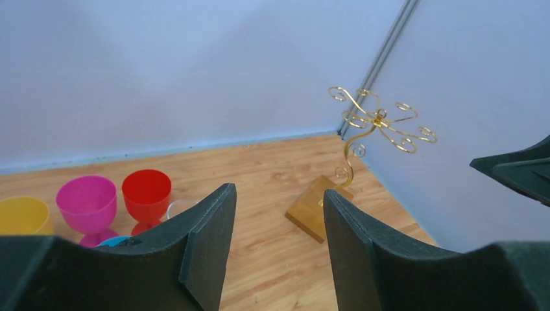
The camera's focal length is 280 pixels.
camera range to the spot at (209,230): 97 millimeters
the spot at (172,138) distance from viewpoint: 803 millimeters
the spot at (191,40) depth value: 637 millimeters
